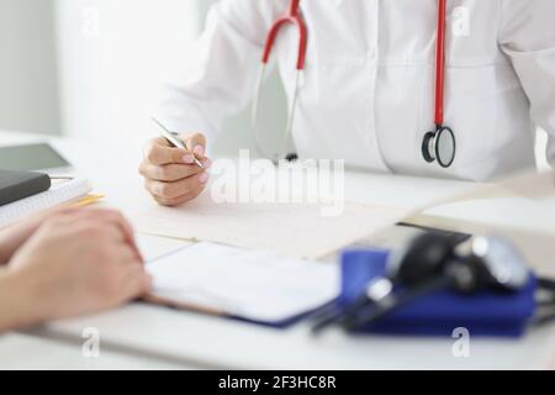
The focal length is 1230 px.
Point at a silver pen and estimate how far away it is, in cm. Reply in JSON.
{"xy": [175, 141], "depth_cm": 141.9}
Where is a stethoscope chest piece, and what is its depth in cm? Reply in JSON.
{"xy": [439, 146], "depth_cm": 154.3}
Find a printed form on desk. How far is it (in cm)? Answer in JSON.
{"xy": [270, 226], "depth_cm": 127.3}
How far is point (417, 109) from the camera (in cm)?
154.0
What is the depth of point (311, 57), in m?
1.627
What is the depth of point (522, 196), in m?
1.380
